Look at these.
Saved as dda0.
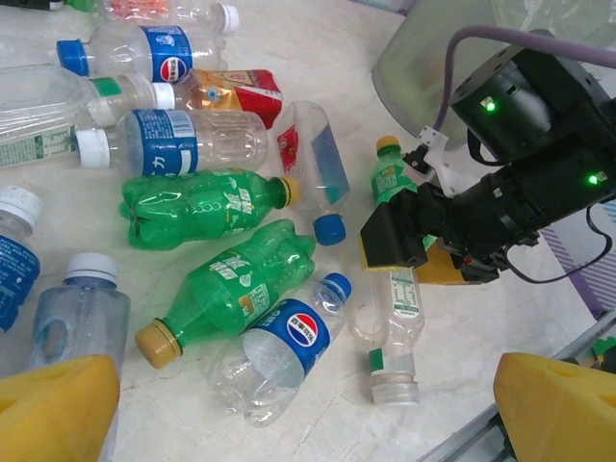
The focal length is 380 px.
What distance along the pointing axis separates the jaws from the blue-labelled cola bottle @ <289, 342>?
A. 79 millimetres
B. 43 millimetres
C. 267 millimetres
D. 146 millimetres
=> D
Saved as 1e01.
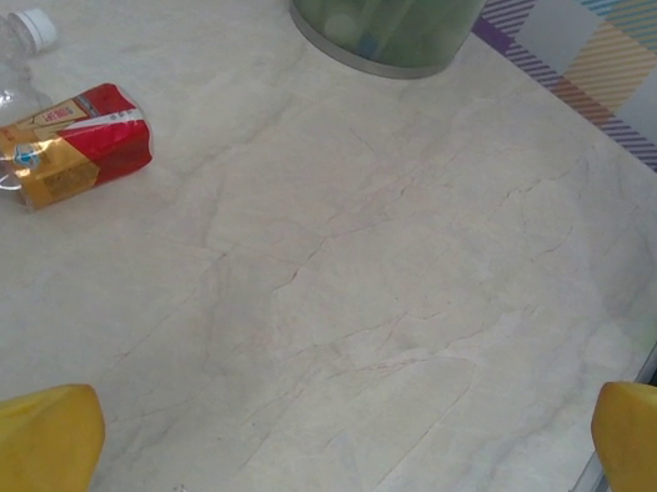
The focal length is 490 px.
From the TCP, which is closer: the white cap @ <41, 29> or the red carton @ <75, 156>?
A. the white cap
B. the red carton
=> B
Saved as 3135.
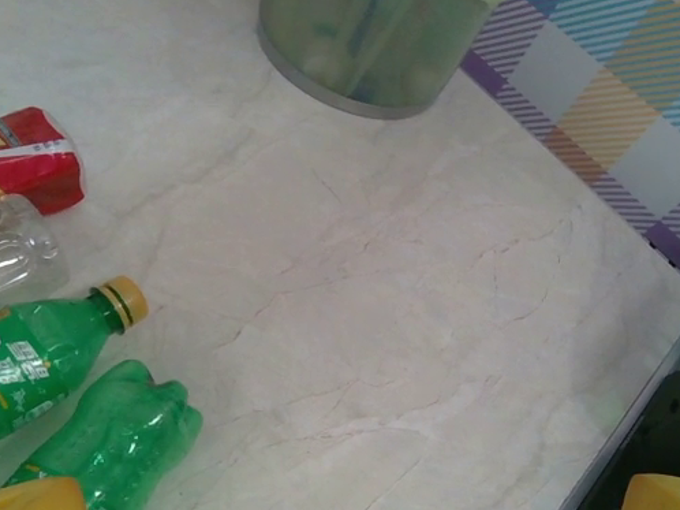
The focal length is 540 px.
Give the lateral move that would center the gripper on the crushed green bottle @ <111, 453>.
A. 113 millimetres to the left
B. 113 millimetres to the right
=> A
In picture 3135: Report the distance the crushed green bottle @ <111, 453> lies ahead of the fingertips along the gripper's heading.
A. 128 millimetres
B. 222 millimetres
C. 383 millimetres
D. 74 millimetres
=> A
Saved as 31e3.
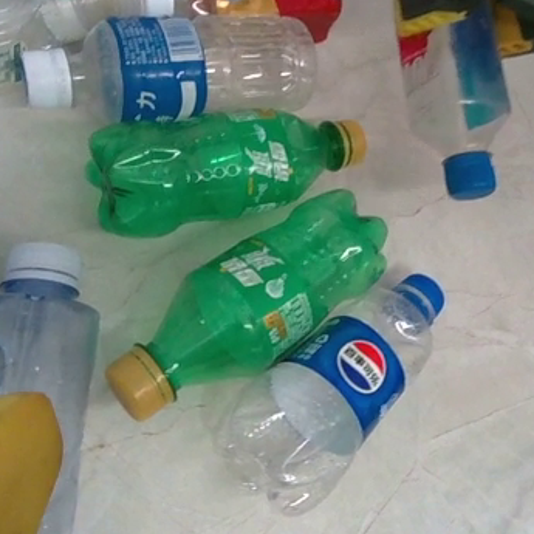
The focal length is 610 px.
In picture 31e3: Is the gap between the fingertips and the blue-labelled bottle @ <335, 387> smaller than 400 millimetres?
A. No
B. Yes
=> B
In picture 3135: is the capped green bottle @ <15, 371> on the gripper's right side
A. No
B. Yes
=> A
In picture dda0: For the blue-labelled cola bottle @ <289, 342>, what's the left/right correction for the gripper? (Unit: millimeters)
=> 10 millimetres to the left
